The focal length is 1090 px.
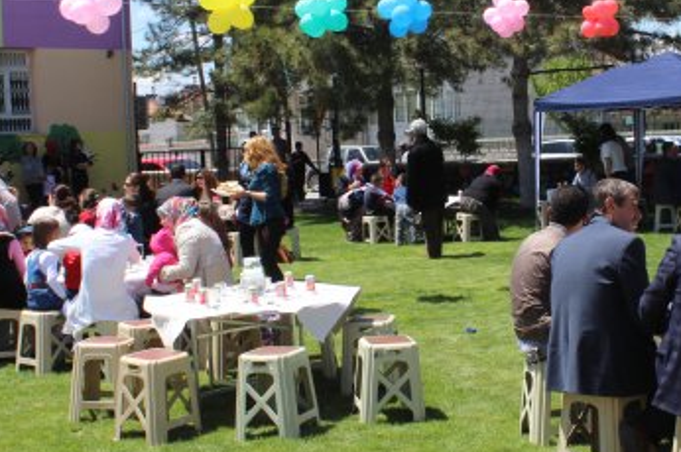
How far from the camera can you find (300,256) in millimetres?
14363

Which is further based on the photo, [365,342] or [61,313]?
[61,313]

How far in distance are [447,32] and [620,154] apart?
359 centimetres

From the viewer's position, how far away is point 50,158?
19.7 meters

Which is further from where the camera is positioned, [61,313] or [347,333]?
[61,313]

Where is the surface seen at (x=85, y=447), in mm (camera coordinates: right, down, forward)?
(-1416, 1234, 6411)

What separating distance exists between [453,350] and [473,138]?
46.9 feet

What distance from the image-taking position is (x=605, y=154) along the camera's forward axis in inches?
628

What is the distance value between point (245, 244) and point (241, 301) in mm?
7078

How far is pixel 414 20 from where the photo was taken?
14.5 m

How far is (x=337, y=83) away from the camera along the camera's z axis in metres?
18.4

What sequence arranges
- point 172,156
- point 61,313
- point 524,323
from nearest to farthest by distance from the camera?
point 524,323
point 61,313
point 172,156

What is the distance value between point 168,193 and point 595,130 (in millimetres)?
12396

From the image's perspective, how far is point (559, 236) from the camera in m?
5.76

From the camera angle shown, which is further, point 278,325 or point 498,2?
point 498,2

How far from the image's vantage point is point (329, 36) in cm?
1767

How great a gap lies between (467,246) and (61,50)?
32.0ft

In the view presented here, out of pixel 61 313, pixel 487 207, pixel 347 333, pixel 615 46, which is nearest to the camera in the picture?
pixel 347 333

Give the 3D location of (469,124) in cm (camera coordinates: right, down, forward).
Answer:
(266, -209, 2228)

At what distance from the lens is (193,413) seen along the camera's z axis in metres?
6.58

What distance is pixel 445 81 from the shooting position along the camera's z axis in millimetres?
19029

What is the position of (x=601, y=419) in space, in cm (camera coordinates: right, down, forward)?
(122, 91, 510)

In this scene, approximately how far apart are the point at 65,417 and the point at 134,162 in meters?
14.8
